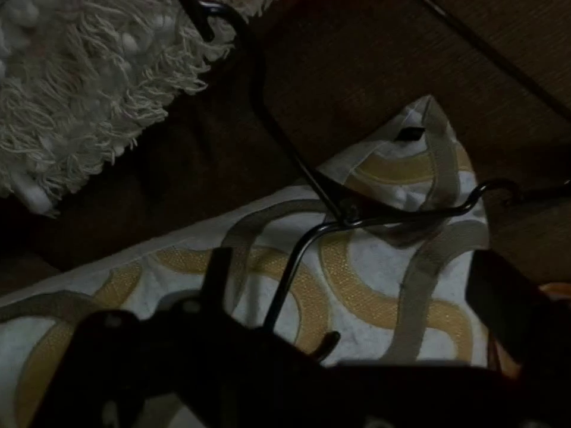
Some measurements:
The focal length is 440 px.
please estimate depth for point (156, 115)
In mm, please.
295
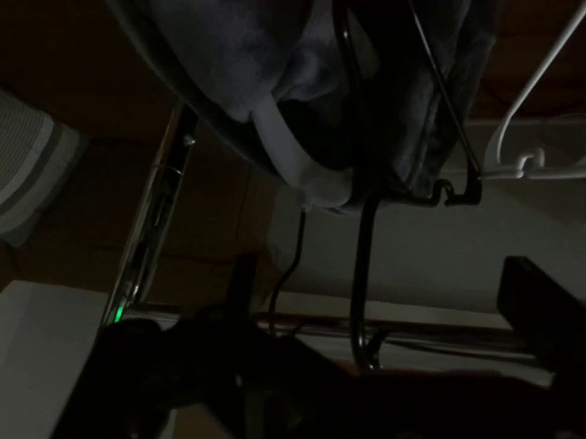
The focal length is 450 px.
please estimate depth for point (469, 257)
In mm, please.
1140
